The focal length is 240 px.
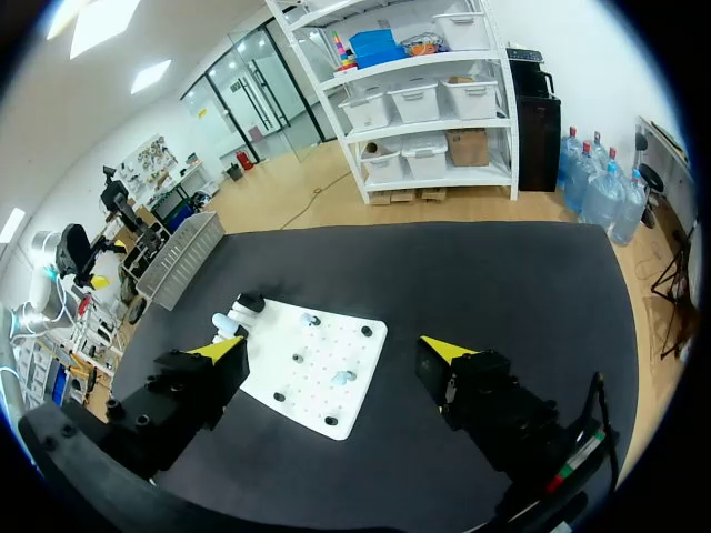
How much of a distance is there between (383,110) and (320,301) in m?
1.33

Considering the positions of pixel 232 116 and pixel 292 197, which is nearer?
pixel 292 197

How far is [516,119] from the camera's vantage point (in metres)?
0.86

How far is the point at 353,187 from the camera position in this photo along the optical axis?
2106mm

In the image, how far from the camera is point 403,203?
5.480 ft

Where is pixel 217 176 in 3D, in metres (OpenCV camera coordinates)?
(-2.632, -1.766, 4.286)

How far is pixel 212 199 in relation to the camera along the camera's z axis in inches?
154.31

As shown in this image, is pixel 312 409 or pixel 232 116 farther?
pixel 232 116

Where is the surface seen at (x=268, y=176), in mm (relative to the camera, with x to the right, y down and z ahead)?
(-1111, -1269, 3322)

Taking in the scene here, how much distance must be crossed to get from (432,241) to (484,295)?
0.13 meters

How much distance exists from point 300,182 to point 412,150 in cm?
159.8

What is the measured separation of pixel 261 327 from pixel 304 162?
3.10 metres

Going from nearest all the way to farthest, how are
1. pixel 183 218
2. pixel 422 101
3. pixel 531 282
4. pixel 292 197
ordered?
pixel 531 282 → pixel 422 101 → pixel 292 197 → pixel 183 218

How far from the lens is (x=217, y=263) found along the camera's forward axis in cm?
57.3

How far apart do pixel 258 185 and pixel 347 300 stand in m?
3.31

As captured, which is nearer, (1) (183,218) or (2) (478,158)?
(2) (478,158)

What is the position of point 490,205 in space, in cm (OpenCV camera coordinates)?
(99.3, -35.3, 131.0)

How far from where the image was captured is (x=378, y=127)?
52.16 inches

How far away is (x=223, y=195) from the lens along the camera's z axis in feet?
12.04

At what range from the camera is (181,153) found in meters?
3.49

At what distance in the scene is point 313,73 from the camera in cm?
111.8

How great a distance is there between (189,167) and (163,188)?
2.638 feet

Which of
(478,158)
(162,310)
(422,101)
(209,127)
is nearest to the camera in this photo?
(162,310)
